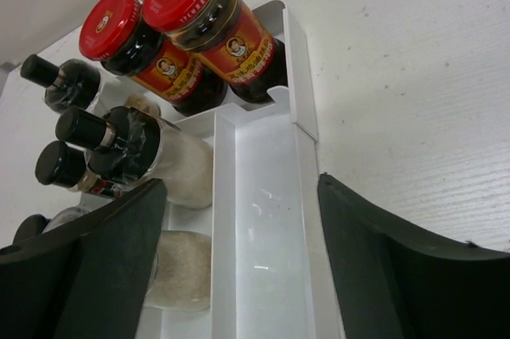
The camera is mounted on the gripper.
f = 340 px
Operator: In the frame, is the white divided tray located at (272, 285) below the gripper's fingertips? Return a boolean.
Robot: True.
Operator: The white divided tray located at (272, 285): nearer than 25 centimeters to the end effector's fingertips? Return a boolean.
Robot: true
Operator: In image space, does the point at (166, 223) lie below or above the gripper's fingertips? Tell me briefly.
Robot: The point at (166, 223) appears below the gripper's fingertips in the photo.
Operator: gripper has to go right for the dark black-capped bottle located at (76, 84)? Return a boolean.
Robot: false
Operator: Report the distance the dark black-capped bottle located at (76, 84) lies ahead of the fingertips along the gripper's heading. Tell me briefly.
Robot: Around 17.2 centimeters forward.
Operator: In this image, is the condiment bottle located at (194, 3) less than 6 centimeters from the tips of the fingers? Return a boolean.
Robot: false
